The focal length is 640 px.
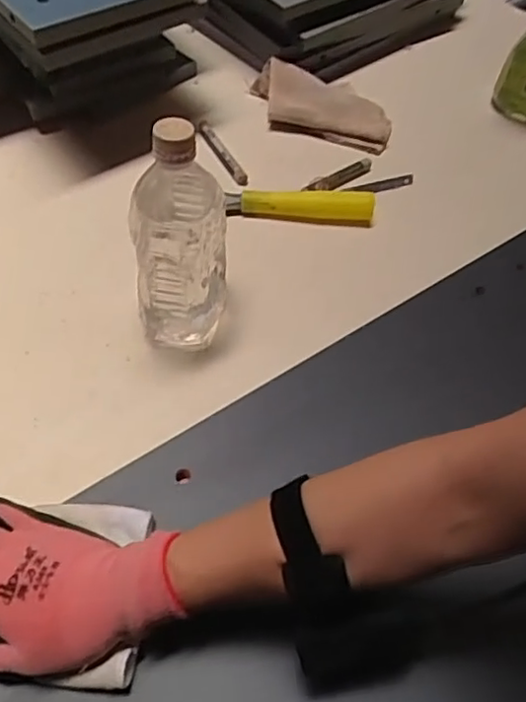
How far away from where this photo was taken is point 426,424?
1.764 feet

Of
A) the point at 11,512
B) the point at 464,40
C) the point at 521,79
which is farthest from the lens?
the point at 464,40

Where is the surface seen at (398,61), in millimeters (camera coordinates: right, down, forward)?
(197, -422, 922)

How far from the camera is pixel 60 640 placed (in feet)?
1.229

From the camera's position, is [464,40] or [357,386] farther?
[464,40]

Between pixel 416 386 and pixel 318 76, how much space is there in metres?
0.482

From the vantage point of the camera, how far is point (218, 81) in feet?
2.779

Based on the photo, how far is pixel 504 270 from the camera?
66.1 cm

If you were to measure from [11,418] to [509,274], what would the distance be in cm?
50.2

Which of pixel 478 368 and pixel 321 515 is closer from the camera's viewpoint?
pixel 321 515

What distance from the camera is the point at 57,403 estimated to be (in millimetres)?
540

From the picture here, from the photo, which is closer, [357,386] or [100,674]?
[100,674]

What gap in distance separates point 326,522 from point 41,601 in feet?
0.585

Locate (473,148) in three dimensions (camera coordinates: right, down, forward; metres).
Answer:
(0.268, -0.258, 0.807)

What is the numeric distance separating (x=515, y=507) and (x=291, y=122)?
58.9cm

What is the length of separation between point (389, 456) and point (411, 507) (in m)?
0.034

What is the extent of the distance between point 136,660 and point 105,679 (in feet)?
0.069

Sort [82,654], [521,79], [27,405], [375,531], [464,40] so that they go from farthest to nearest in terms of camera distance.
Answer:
[464,40]
[521,79]
[27,405]
[82,654]
[375,531]

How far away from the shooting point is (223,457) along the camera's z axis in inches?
19.64

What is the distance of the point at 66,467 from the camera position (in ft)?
1.692

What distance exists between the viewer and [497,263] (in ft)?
2.166

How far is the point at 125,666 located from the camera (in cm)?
39.2

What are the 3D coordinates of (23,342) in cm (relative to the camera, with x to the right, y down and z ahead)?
(-21.2, -0.7, 56.3)
